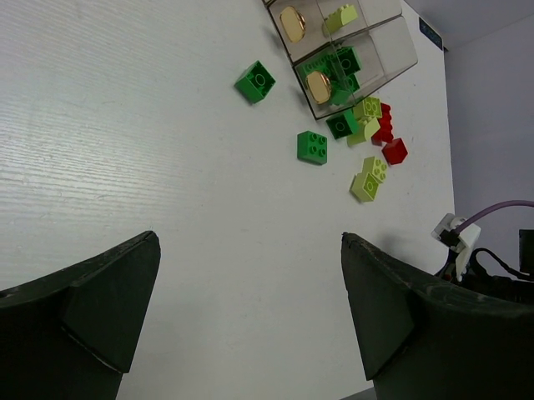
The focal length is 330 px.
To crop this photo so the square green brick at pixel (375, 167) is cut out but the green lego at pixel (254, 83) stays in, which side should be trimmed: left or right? right
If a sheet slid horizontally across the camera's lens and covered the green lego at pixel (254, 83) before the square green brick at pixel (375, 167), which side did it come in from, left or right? left
